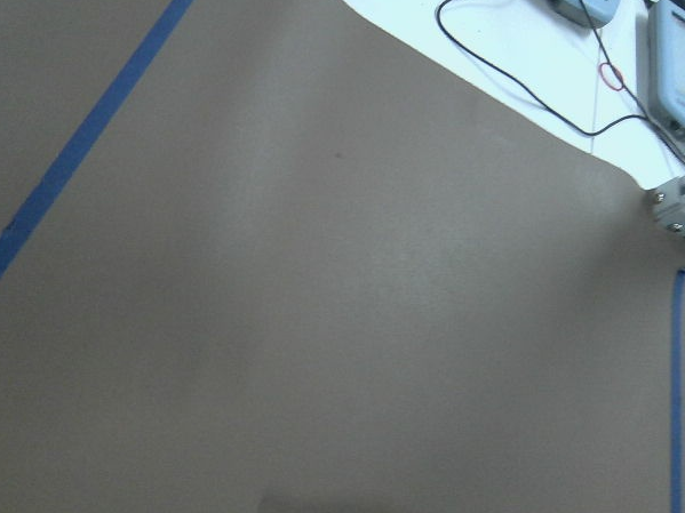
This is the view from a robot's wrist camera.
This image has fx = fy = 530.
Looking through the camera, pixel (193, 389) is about 235 mm away.
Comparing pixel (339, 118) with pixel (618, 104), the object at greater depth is pixel (618, 104).
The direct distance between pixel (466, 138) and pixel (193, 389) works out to 244 mm.
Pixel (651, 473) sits 325 mm from the camera.
